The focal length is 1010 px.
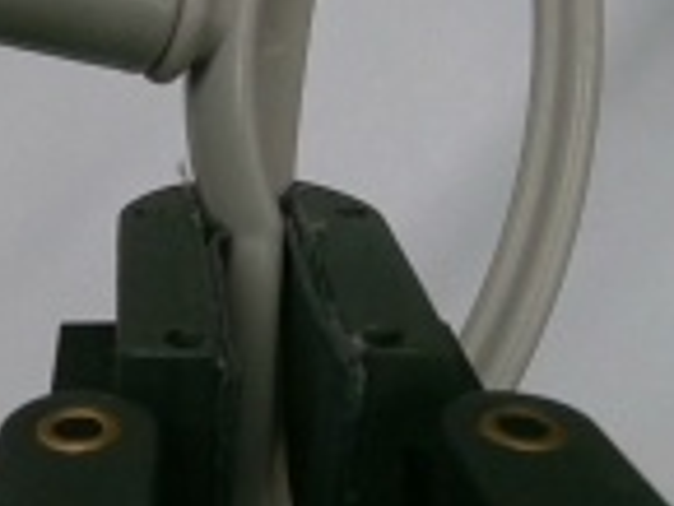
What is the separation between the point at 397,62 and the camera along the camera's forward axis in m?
0.370

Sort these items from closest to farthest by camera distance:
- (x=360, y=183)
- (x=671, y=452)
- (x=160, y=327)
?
(x=160, y=327), (x=671, y=452), (x=360, y=183)

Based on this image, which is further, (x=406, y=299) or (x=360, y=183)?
(x=360, y=183)

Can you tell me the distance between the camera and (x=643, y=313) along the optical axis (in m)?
0.339

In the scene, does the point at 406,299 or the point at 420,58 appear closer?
the point at 406,299

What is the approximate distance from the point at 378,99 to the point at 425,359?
296mm

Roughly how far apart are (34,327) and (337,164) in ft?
0.382

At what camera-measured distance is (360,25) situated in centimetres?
37.6

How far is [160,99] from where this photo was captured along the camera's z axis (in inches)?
14.15

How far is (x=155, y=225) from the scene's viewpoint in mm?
91

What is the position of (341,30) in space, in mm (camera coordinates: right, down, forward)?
(0, -82, 375)

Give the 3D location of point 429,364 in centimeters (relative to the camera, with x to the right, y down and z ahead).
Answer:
(0.6, 0.8, 7.5)

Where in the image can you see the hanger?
(271, 53)

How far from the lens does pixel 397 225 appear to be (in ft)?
1.134

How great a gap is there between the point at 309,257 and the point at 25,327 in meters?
0.254

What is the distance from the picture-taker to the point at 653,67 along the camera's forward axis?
0.375 meters

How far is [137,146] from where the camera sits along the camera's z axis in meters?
0.351

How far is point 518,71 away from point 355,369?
31.2 cm
